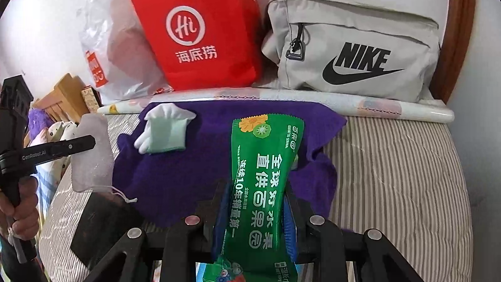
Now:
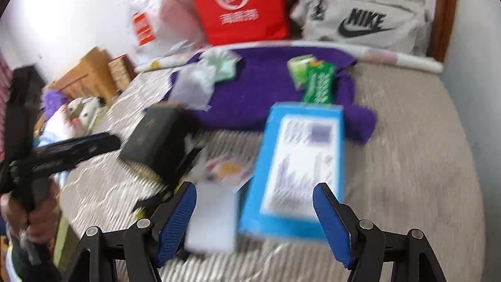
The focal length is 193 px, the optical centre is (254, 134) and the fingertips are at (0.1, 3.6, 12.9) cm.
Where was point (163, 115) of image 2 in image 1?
[102, 209]
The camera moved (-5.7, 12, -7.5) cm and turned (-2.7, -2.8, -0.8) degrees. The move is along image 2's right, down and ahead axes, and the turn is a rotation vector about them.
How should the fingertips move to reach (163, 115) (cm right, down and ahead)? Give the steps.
Same point in image 1: (102, 209)
Lens distortion: too large to triangulate
Depth: about 27.3 cm
Right of the camera: about -14.1 cm
Down from the camera: about -2.9 cm
From the fingertips = (right, down, depth) - fingertips = (-14.1, -2.9, 27.3) - (0.1, 3.6, 12.9) = (-14.2, -6.5, 14.4) cm
If I closed now, would that point be between the fingertips? no
